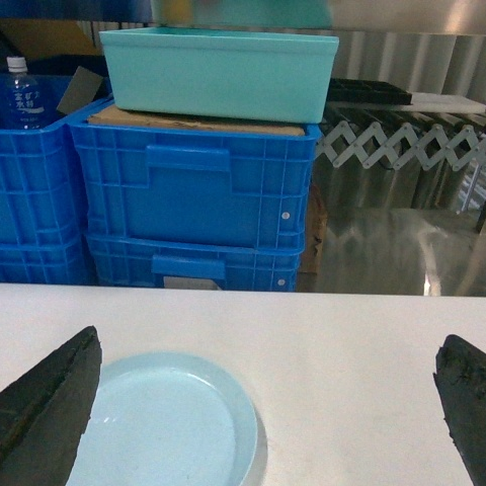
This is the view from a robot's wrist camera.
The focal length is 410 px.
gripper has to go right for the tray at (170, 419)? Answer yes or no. No
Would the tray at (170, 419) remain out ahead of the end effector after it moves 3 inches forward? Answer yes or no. Yes
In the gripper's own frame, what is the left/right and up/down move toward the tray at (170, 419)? 2.7 inches to the left, 10.0 inches down
